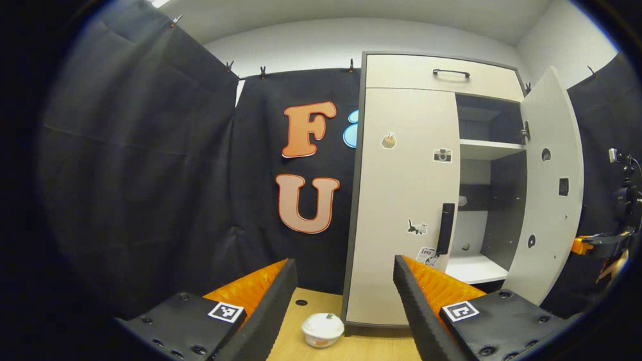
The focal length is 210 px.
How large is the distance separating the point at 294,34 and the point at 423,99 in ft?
6.78

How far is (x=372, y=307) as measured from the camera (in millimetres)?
492

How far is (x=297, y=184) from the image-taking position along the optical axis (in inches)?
40.57

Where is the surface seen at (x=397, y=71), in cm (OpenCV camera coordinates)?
(21.7, -36.2, 49.1)

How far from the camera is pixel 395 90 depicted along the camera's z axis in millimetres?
490

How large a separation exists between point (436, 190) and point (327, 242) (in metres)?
0.68

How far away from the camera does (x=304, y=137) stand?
1033 mm

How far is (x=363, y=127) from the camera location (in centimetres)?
51.3

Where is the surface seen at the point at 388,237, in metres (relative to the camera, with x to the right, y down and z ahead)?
(0.168, 0.167, 0.481)

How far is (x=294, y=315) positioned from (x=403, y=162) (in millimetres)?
839

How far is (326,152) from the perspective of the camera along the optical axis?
99.6cm

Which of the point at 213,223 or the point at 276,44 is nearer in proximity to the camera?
the point at 213,223

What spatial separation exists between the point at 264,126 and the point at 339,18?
177.6cm

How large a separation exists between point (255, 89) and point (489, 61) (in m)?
1.25

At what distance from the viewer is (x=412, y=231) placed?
1.513 feet

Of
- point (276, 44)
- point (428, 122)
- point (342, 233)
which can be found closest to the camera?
point (428, 122)

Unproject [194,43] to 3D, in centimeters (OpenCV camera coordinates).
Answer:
(-63.6, -70.7, 61.8)

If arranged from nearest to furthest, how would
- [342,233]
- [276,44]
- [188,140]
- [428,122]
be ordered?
[428,122] < [188,140] < [342,233] < [276,44]

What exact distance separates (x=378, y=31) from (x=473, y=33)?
1.14m

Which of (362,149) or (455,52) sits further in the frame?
(455,52)

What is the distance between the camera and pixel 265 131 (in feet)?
3.66

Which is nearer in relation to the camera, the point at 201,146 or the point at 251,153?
the point at 201,146

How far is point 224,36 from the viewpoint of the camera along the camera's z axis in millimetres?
1962
